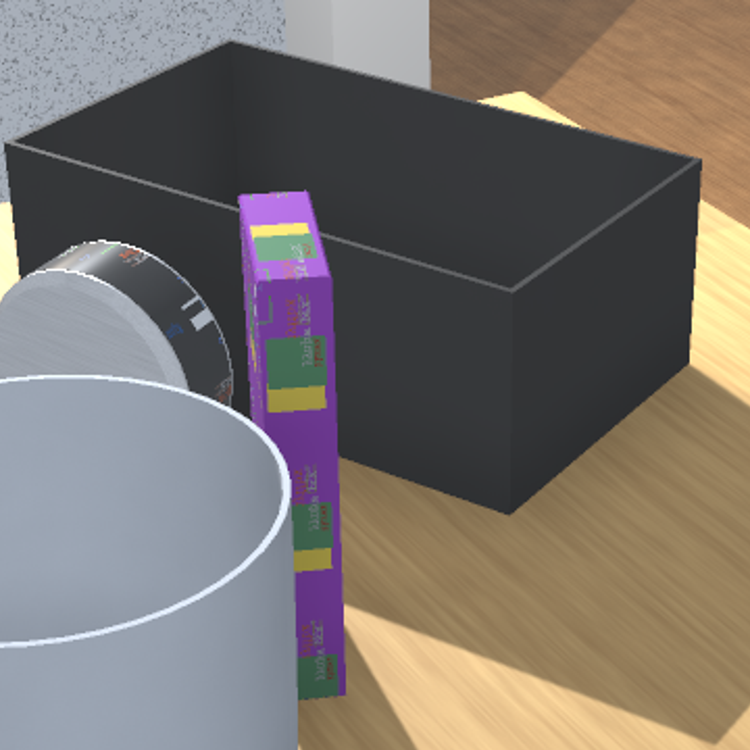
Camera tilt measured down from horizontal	29 degrees
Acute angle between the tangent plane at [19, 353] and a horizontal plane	90 degrees
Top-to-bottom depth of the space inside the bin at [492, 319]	87 mm
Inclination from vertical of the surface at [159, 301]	52 degrees
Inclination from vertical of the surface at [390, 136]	0 degrees
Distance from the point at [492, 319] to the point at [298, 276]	143 mm
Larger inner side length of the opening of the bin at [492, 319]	225 mm
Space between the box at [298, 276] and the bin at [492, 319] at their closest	75 mm
